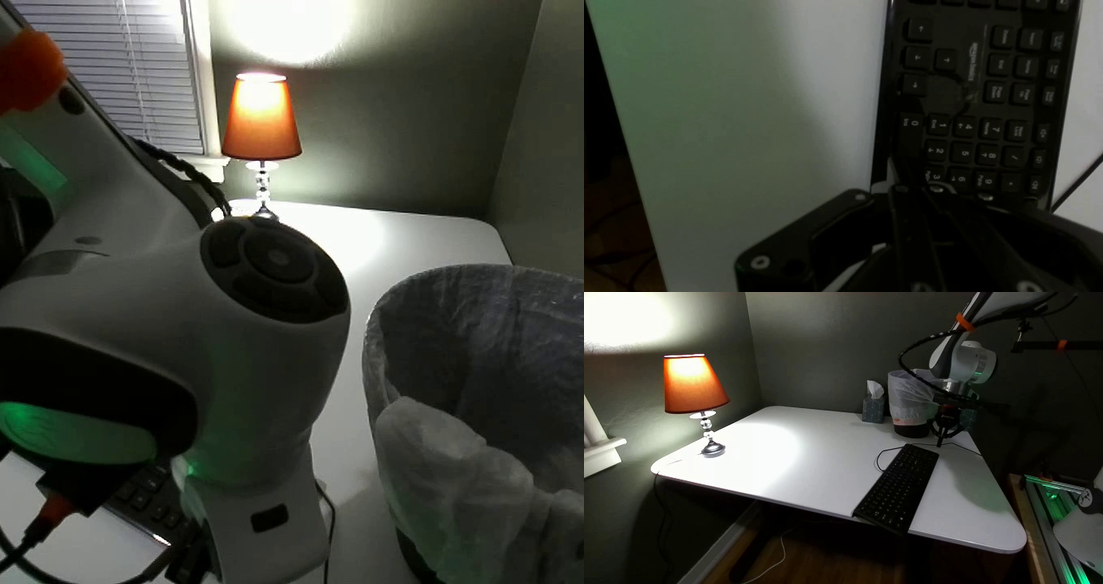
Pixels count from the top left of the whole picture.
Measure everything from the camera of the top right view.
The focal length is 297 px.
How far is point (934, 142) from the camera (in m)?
0.22
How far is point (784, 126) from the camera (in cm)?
22.4
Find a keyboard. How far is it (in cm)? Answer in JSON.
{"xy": [964, 154], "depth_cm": 21.7}
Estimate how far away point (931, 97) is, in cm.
21.4
